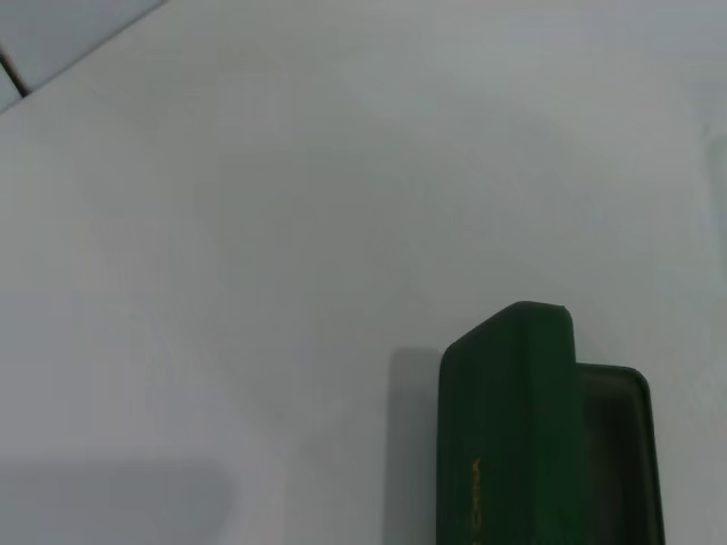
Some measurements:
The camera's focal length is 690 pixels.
Find which of the spot at [701, 377] and the spot at [529, 90] lies farther from the camera. -> spot at [529, 90]
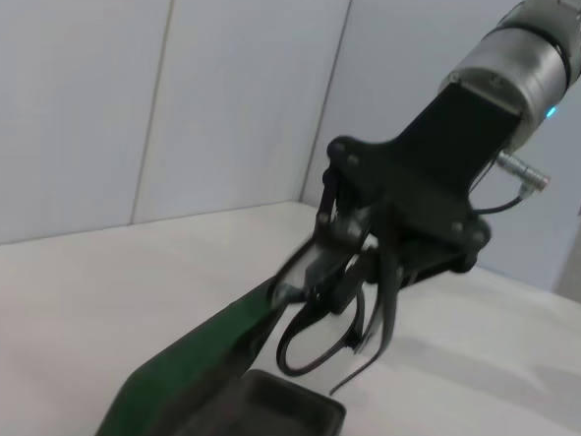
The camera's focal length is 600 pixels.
Find which of the spot at [117, 178] and the spot at [343, 407] lies farther from the camera. -> spot at [117, 178]
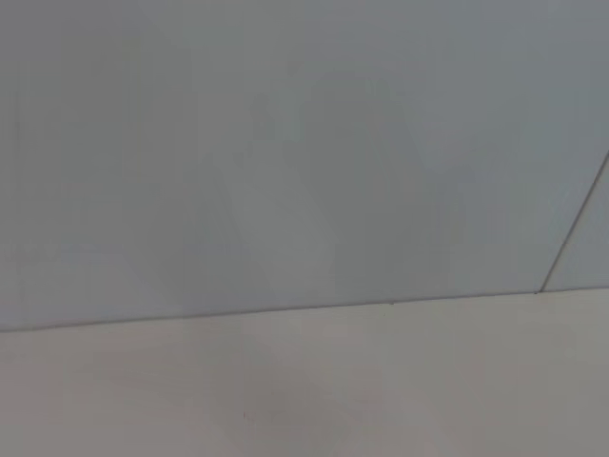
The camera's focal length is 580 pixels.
Find which of the spot at [413, 357] and the spot at [181, 47] lies farther from the camera. -> spot at [413, 357]
